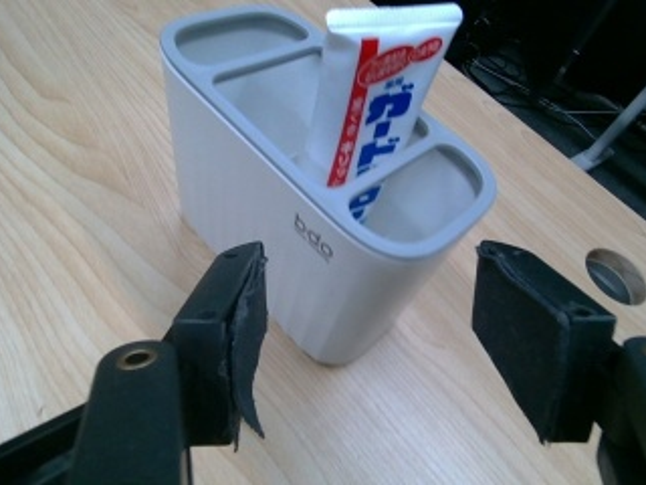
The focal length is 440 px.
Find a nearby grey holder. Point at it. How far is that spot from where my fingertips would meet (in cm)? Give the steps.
Where the fingertips would meet: pixel (368, 276), depth ~ 11.2 cm
Nearby grey holder: pixel (311, 251), depth ~ 16.9 cm
Forward = object depth - fingertip depth = 16.9 - 11.2 = 5.7 cm
Right of the fingertips ~ -1.7 cm
Down from the fingertips ~ -0.5 cm
Total distance = sqrt(forward**2 + right**2 + down**2) = sqrt(5.7**2 + (-1.7)**2 + (-0.5)**2) = 6.0 cm
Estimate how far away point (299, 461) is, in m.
0.205
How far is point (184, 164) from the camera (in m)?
0.219
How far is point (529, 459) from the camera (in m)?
0.230
